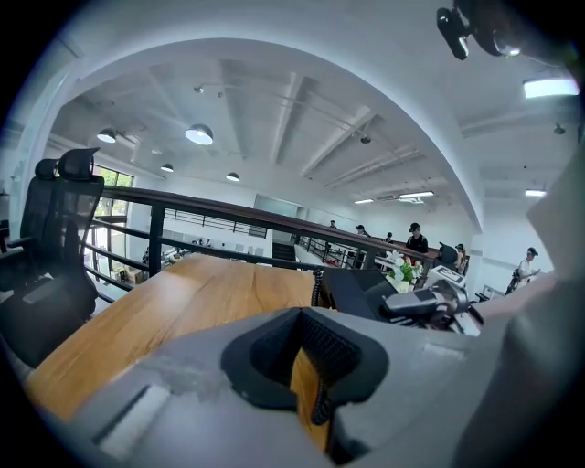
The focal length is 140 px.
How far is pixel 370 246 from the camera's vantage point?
84.1 cm

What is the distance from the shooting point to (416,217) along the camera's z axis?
4144 millimetres

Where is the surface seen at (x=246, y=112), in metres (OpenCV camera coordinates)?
(-1.267, -3.237, 2.743)

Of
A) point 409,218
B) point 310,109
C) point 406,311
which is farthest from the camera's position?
point 409,218

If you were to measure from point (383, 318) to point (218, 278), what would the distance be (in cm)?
42.0

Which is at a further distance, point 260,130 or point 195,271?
point 260,130

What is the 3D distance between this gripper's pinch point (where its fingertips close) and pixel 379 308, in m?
0.135

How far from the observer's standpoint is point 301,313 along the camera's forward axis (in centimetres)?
10.0

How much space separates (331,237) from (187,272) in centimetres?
67.6

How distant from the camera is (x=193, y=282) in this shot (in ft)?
1.019

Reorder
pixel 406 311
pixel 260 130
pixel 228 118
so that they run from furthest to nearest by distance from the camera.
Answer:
pixel 260 130 > pixel 228 118 > pixel 406 311

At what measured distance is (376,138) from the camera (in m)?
2.653

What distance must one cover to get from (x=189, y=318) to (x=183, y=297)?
0.237 ft

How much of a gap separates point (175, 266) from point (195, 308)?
22.9 centimetres

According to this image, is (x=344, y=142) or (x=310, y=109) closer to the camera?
(x=310, y=109)

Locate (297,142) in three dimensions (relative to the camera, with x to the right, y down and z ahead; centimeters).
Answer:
(7.5, -303.4, 387.6)

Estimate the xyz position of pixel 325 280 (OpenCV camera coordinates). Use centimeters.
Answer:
(5.4, 7.6, 23.4)

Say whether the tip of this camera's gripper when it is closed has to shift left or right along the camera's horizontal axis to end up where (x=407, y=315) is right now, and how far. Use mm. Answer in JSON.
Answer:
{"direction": "right", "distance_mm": 147}

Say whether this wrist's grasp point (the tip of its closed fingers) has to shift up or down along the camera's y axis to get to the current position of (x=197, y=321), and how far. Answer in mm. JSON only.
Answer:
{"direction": "down", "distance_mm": 101}

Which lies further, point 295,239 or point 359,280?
point 295,239

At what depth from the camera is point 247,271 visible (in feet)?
1.582

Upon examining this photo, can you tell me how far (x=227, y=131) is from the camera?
3.349 m

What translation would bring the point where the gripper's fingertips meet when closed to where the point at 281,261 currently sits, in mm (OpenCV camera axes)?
(-81, 75, 597)

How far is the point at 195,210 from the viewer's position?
0.558 meters

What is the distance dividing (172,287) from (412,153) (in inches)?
170.24

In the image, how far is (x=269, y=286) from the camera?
16.39 inches

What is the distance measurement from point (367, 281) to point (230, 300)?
30.0 cm
